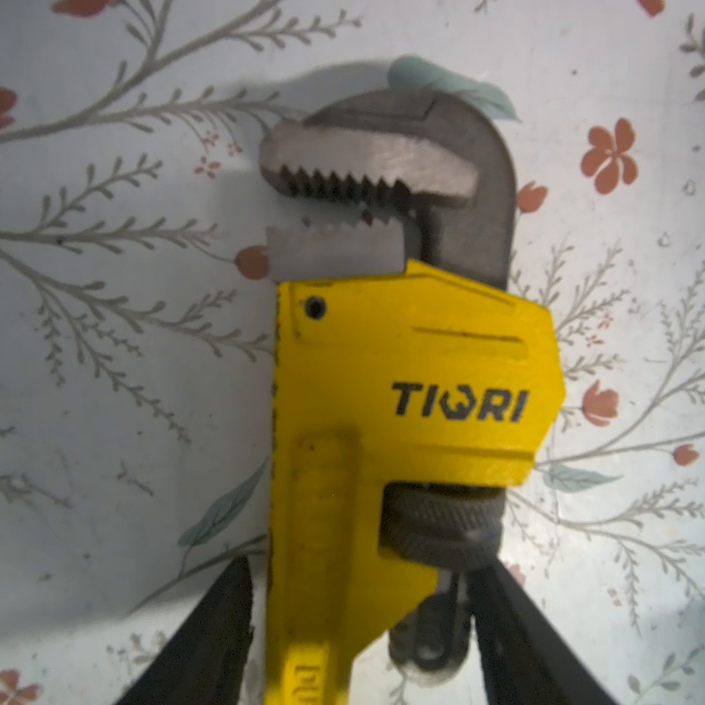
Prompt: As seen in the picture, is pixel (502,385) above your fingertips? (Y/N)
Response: Y.

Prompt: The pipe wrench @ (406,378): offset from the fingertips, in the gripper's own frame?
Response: 10 millimetres right, 49 millimetres up, 6 millimetres forward.

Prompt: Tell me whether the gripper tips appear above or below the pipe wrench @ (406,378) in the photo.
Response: Below.

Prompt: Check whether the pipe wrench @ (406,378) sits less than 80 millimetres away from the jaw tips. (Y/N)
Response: Y.

